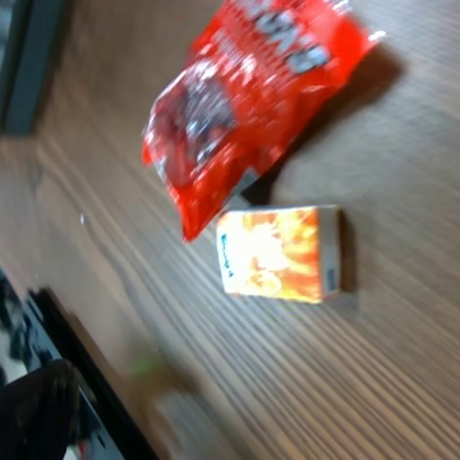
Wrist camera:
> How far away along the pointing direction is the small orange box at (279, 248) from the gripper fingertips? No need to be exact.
about 0.13 m
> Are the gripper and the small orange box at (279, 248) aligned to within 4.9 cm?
yes
